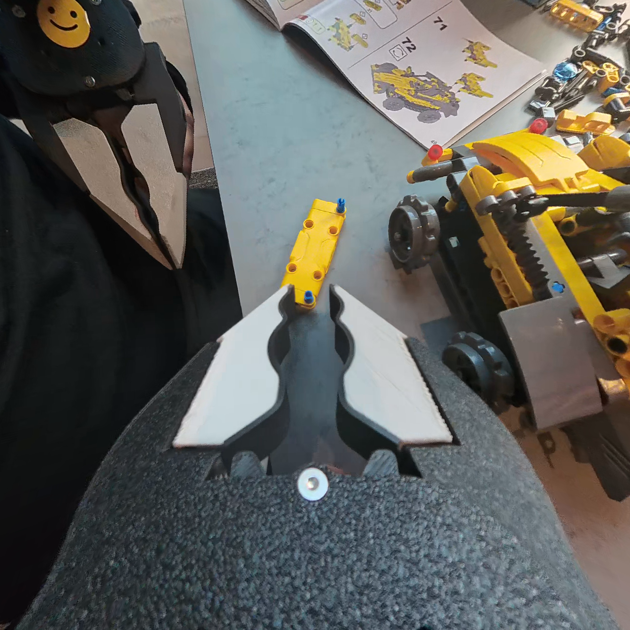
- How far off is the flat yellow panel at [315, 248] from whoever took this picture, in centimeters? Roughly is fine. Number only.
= 16
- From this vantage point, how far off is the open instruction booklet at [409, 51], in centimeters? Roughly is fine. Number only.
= 21
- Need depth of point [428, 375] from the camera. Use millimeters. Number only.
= 82
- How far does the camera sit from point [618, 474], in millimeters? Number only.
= 102
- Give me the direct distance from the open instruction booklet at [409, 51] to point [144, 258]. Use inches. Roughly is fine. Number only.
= 11
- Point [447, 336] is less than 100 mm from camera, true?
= No
